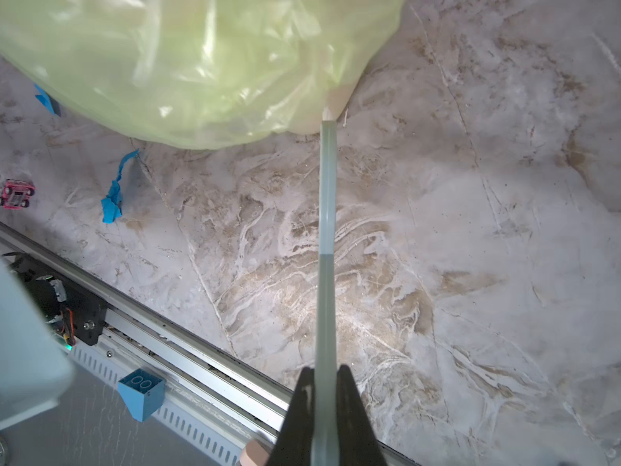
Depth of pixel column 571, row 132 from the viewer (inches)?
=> About 8.7 in
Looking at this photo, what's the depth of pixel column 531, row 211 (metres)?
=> About 0.233 m
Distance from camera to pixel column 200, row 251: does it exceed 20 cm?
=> Yes
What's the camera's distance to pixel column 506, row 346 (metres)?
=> About 0.247 m
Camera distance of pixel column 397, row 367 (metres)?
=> About 0.282 m
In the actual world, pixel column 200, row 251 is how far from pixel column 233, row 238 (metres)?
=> About 0.054 m
